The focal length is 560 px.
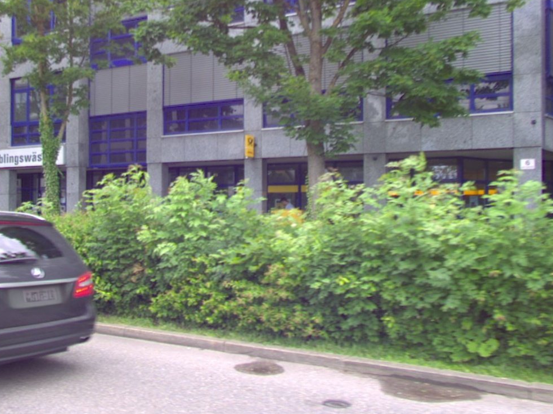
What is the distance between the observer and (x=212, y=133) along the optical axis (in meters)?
18.3

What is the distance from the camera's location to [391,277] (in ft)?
18.9

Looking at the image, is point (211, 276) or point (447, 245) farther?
point (211, 276)

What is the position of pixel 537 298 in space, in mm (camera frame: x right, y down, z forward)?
(2177, 751, 5182)

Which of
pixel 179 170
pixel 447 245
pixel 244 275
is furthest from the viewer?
pixel 179 170

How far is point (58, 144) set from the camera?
615 inches

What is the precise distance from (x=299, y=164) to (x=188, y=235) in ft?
43.9

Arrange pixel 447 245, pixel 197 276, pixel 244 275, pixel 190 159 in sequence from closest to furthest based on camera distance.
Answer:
pixel 447 245 < pixel 244 275 < pixel 197 276 < pixel 190 159

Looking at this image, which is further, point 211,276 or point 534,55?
point 534,55

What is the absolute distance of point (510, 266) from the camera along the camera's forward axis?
5.32 m

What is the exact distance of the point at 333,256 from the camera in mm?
5990

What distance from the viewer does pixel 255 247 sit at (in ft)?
21.8

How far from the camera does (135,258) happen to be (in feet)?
14.7

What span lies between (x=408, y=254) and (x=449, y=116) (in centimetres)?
1100

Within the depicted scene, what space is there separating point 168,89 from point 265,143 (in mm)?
4173

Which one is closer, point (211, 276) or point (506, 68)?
point (211, 276)

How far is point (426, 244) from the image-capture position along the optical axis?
17.8ft

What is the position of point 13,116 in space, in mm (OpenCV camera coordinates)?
(-10827, -3627, 21801)

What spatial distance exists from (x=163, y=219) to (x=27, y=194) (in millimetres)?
20376

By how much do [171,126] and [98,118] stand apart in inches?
145

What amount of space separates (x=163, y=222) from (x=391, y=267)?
3.25m

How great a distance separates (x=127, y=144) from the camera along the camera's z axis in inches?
800

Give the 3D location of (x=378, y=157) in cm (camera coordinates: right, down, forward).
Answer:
(279, -138, 1644)
